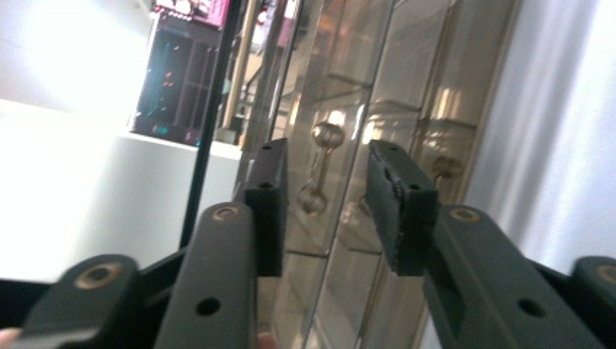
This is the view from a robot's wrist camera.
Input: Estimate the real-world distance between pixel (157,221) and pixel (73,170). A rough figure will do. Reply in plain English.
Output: Somewhere around 0.4 m.
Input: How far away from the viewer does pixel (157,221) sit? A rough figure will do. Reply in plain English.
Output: Somewhere near 1.3 m.
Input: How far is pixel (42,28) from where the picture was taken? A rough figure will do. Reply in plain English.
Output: About 1.5 m.
